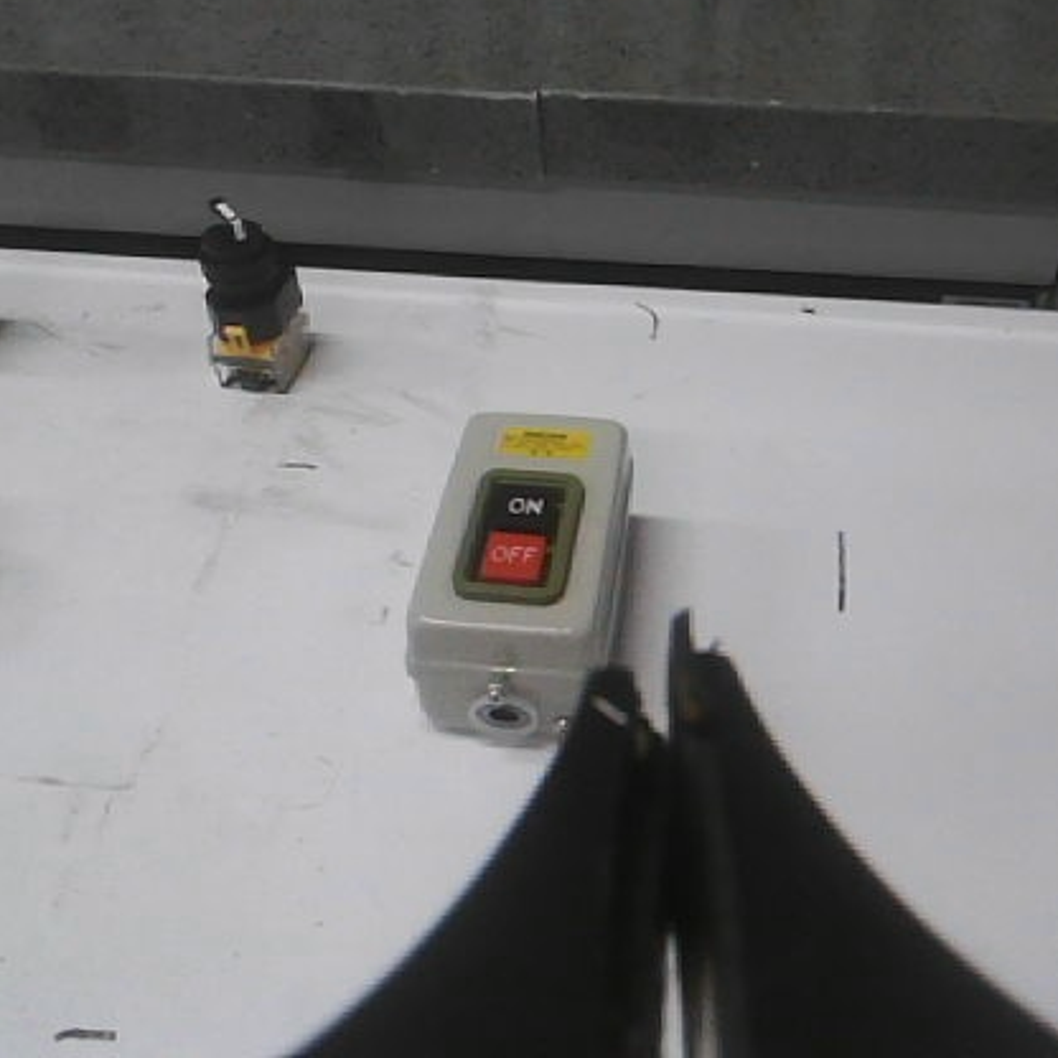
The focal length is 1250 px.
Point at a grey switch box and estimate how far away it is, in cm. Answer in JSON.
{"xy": [522, 601], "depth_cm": 35.9}
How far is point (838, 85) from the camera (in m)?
0.52
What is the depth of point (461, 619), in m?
0.35
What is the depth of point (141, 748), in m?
0.38
